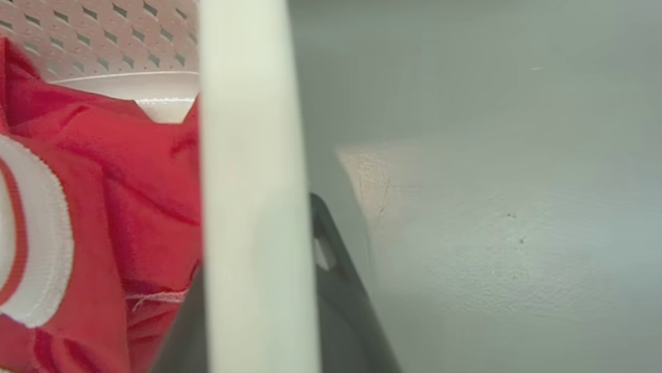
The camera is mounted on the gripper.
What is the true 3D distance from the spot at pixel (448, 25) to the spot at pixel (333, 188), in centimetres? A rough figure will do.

It comes to 8 cm.

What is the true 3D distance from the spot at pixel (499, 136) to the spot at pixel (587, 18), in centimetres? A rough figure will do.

It comes to 6 cm.

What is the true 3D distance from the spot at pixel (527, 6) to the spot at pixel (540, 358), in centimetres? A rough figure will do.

It comes to 14 cm.

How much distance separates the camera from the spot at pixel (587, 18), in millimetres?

Around 205 mm.

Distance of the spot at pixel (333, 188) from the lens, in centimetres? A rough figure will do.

That's 21 cm.

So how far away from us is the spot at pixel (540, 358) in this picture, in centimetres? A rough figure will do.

Maybe 19 cm.

